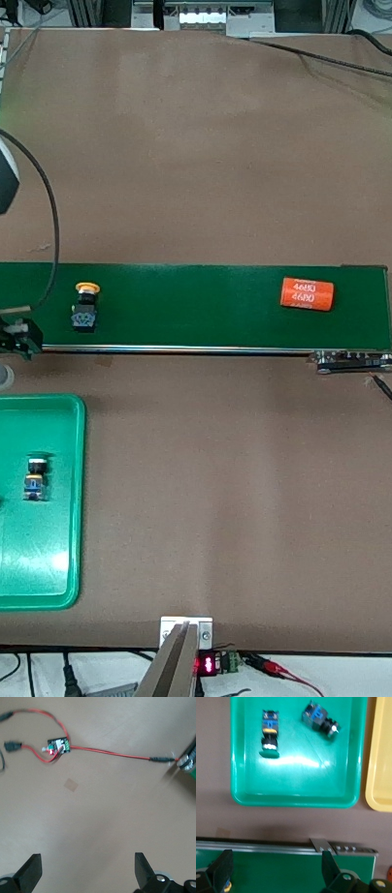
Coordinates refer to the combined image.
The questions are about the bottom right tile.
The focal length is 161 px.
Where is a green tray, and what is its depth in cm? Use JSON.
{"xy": [238, 759], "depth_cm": 30.8}
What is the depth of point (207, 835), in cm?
33.8
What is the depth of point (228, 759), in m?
0.321
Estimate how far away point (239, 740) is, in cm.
30.7
